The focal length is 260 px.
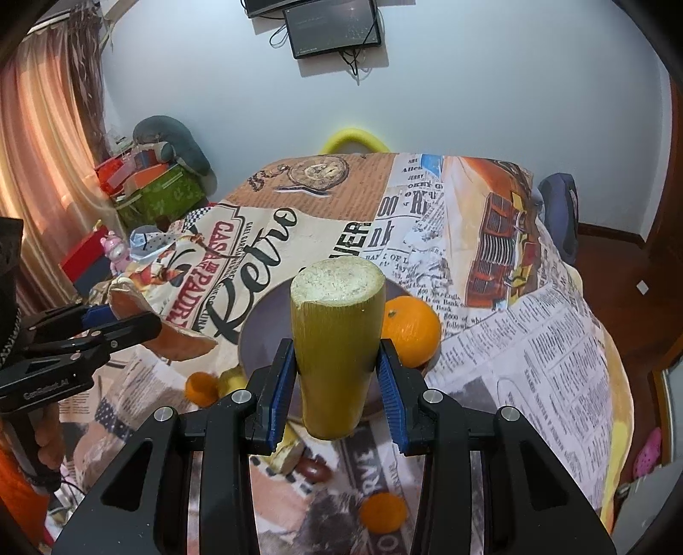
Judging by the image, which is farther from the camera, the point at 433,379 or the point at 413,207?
the point at 413,207

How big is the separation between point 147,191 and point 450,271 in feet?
4.84

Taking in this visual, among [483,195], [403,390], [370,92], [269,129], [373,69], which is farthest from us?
[269,129]

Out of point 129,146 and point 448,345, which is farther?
point 129,146

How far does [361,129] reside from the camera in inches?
43.55

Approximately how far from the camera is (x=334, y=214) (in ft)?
1.49

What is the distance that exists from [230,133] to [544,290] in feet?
5.07

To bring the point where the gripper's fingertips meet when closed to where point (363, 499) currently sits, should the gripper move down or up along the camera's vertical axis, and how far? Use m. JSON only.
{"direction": "down", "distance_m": 0.132}

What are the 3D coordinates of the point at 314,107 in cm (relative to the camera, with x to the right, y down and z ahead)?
(-9.4, -84.5, 106.9)

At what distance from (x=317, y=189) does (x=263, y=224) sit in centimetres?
13.4

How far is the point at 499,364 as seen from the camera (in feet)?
0.68

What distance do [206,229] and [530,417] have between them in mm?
545

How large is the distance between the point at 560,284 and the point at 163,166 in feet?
5.71

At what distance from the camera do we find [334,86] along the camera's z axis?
0.97m

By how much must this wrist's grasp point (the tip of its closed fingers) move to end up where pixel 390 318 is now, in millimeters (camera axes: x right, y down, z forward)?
(46, -7, 87)

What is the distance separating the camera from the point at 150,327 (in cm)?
13.8

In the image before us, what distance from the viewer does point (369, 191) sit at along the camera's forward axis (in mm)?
476

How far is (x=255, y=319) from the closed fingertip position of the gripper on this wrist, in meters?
0.17

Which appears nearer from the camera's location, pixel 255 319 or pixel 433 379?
pixel 433 379

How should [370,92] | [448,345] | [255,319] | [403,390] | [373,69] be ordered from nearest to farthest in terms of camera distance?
[403,390], [448,345], [255,319], [373,69], [370,92]

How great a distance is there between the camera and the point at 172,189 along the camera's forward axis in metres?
1.26

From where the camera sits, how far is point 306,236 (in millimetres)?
422

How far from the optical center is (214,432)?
0.06 m

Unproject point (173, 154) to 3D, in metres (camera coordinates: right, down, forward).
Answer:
(-0.940, -0.751, 1.207)

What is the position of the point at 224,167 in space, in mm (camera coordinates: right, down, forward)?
(-661, -698, 1395)

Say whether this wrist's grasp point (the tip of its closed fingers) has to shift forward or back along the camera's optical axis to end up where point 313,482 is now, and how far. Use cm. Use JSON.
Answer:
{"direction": "forward", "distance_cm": 3.7}

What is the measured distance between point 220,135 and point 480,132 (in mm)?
1378
